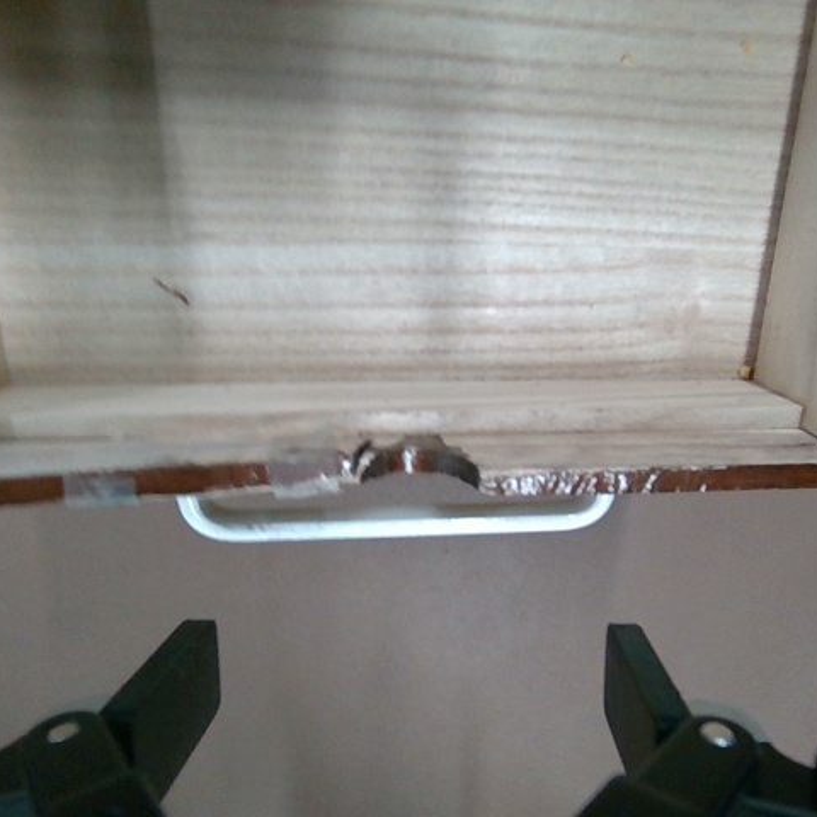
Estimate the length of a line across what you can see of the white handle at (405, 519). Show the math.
True size ≈ 15.7 cm
Edges: (184, 519), (599, 519)
Apparent size = 599 - 184 = 415 px
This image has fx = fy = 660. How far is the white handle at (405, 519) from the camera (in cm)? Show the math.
Distance = focal length × true size / apparent size = 660 × 15.7 / 415 = 25.0 cm
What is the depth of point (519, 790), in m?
0.462
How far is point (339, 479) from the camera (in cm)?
20.7
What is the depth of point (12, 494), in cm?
19.1
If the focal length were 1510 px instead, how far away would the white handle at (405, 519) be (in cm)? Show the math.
Distance = focal length × true size / apparent size = 1510 × 15.7 / 415 = 57.1 cm
